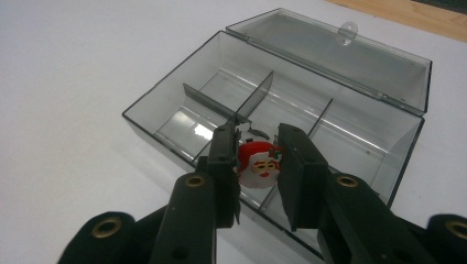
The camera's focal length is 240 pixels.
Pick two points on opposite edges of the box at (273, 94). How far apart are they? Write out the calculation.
Real size ≈ 19.4 cm
Edges: (168, 74), (422, 124)
Size in pixels = √((422 − 168)² + (124 − 74)²) = 259 px
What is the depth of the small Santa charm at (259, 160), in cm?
9.4
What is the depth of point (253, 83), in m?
0.245
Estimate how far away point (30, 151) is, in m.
0.218
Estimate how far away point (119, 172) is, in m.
0.203
